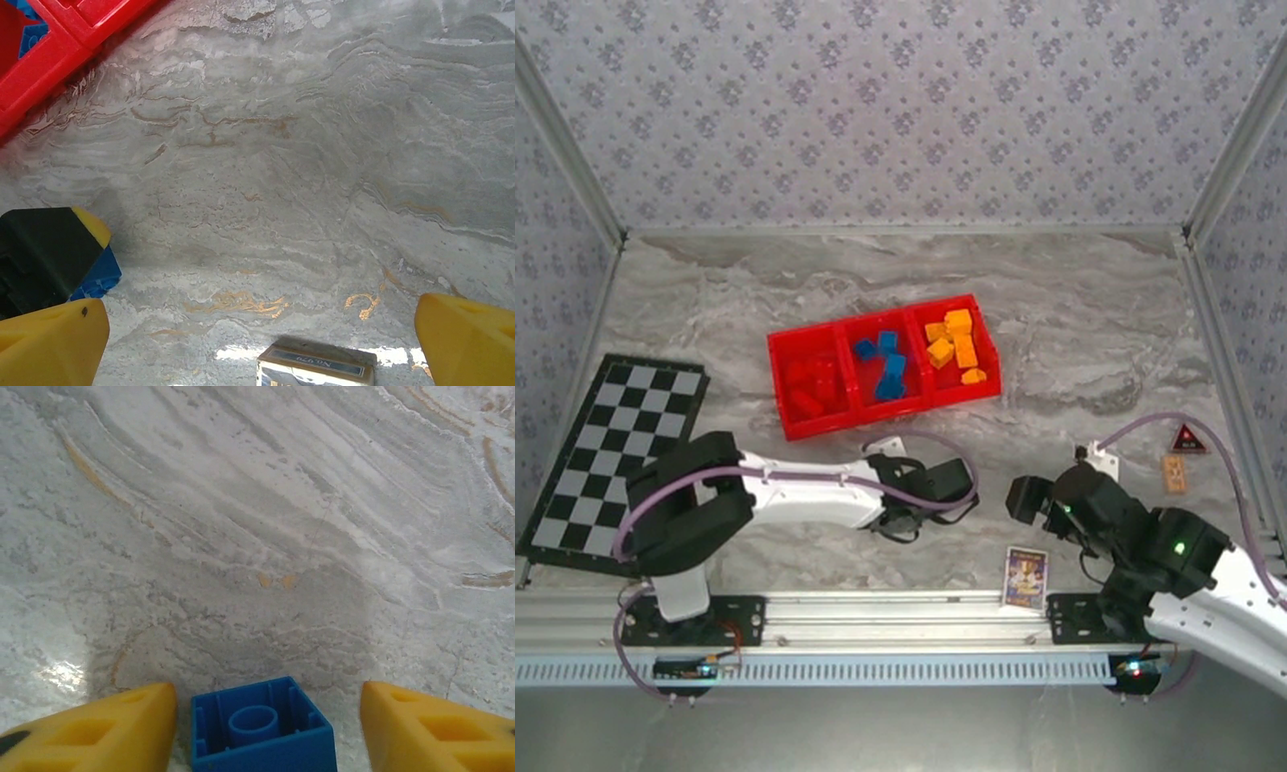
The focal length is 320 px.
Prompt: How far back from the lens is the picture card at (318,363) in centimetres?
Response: 16.5

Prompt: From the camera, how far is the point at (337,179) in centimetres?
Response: 18.0

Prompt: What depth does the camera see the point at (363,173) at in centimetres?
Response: 17.4

